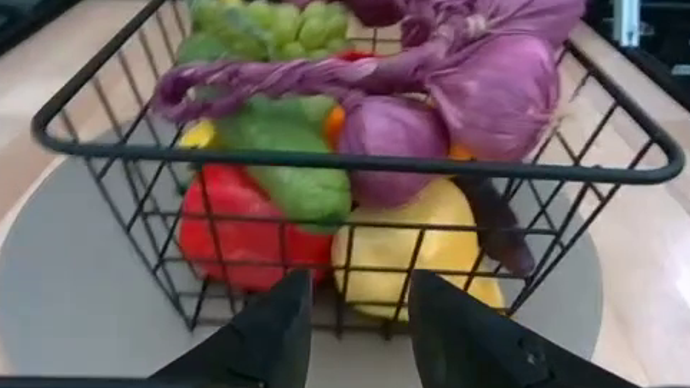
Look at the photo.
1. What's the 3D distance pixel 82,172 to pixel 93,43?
27.3 cm
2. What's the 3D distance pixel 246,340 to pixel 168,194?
26.2 cm
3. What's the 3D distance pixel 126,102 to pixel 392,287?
31.9 cm
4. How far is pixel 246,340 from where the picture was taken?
6.8 cm
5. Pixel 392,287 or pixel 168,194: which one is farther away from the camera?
pixel 168,194
